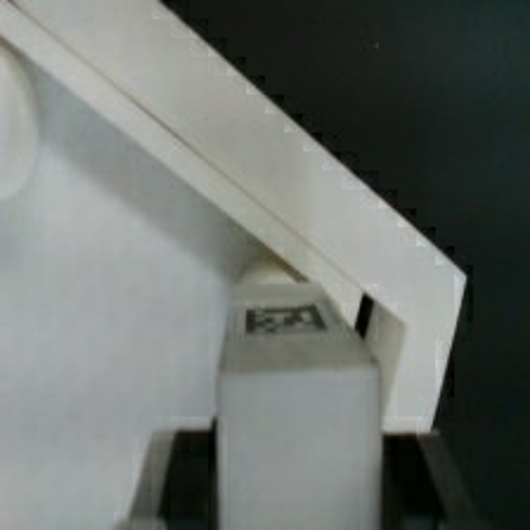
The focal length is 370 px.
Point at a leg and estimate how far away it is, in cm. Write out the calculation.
Pixel: (296, 415)
Edges: (218, 399), (379, 399)
Span in the image = 379 - 218 = 161 px
Actual span ≈ 3.0 cm
Distance from the camera = focal length · actual span / span in the image = 370 · 3.0 / 161 = 6.9 cm
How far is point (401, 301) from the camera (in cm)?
14.2
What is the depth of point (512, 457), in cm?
18.8
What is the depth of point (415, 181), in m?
0.172
